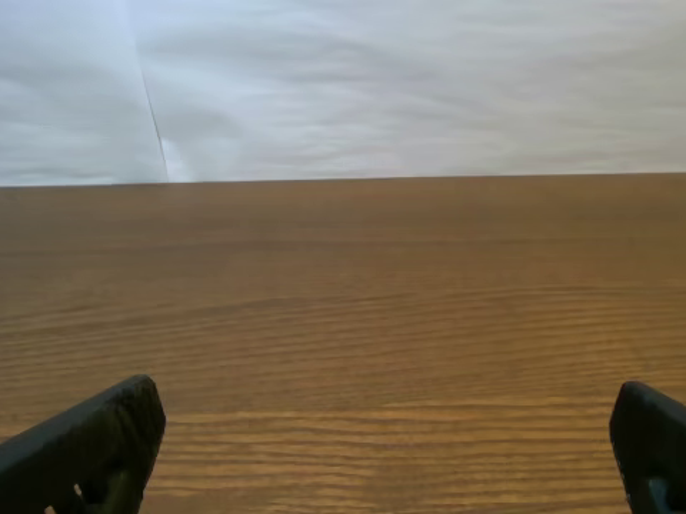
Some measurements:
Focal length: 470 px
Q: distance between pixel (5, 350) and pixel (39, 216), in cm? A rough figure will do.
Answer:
Looks like 25cm.
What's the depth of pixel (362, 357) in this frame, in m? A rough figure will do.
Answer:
It's roughly 0.35m from the lens.
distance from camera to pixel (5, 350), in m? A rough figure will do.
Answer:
0.38m or so.
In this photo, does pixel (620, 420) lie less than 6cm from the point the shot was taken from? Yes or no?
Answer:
No
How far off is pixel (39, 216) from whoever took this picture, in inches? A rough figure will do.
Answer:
Maybe 23in.
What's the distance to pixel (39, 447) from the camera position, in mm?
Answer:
It's roughly 74mm from the lens.
